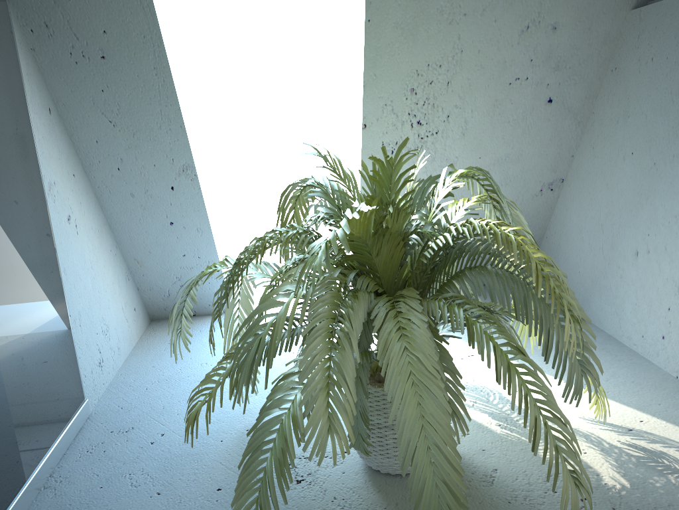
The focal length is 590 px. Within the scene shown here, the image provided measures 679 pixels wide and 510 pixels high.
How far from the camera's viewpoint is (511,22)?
79.6 inches

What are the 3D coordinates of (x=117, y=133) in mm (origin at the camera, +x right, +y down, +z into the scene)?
(-819, -445, 2165)

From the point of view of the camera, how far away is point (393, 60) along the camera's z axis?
2.07 m

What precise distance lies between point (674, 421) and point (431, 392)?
3.33 feet

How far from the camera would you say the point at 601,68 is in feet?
7.26

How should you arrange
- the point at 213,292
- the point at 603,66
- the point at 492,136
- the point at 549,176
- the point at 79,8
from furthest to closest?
the point at 213,292 → the point at 549,176 → the point at 492,136 → the point at 603,66 → the point at 79,8

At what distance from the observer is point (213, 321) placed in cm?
141

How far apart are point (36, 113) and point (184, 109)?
0.51 meters

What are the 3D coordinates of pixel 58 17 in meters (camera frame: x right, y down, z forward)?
(-0.87, -0.73, 1.82)

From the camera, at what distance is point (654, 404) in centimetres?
184

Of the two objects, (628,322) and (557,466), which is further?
(628,322)

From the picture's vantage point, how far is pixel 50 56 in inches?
75.1

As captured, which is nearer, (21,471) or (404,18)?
(21,471)

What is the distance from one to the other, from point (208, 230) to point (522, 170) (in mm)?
1405

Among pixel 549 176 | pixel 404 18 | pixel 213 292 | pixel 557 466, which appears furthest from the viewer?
pixel 213 292

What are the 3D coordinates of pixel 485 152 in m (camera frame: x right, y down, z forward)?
(0.61, -0.43, 2.46)

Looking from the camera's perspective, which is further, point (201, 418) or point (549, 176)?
point (549, 176)

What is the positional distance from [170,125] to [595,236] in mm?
1749

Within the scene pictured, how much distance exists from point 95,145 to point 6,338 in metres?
0.89

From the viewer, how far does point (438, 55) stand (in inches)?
82.1

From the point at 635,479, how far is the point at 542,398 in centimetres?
46

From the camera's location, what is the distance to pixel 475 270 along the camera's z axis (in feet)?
4.51

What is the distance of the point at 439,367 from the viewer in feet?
3.88
